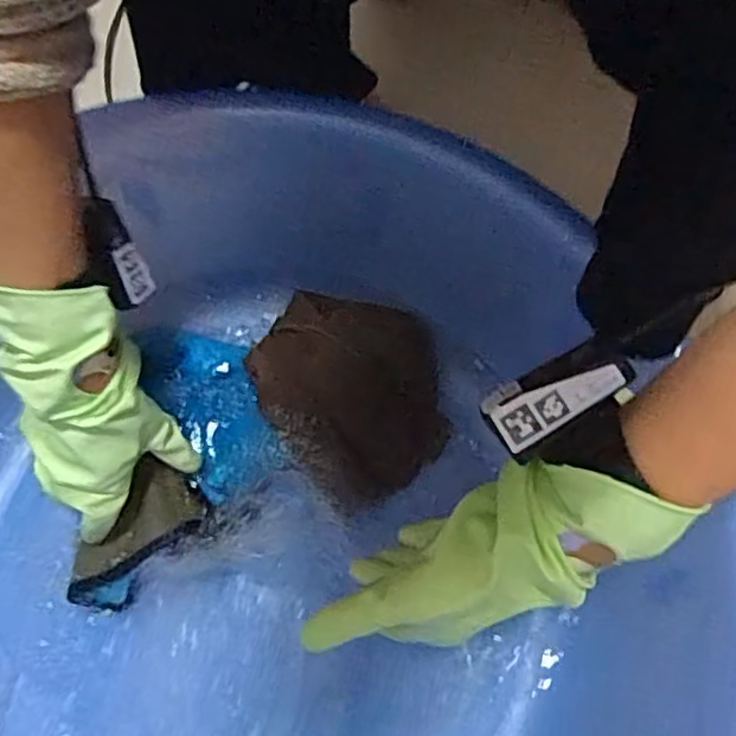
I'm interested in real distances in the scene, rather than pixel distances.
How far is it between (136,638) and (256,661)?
0.306 ft

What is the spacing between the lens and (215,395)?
589mm

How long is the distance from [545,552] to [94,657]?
39.4 centimetres

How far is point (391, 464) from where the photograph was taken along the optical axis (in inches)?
23.38

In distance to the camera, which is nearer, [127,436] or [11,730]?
[127,436]

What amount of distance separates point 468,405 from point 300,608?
20.8 cm

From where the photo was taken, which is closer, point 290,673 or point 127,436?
point 127,436

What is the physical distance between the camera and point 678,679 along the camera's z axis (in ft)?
1.429

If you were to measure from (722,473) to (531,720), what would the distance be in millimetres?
307

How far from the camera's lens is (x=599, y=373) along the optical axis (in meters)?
0.333

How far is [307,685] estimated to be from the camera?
0.558 meters

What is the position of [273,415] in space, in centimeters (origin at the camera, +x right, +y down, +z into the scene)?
(-7.5, 3.7, 58.3)

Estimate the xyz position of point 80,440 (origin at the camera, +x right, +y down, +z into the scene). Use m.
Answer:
(-0.185, 0.046, 0.475)

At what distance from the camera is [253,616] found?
0.564m

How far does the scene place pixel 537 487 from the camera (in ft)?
1.126

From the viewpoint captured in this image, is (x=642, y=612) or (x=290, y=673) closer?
(x=642, y=612)

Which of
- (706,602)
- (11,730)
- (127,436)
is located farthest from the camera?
(11,730)

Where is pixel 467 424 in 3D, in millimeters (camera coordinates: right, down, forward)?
(83, 47, 601)

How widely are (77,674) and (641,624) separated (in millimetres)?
412

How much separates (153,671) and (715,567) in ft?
1.332

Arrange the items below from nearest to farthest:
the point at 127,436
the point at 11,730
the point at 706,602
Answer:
1. the point at 706,602
2. the point at 127,436
3. the point at 11,730

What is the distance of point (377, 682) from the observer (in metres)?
0.557

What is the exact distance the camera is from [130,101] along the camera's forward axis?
1.622ft
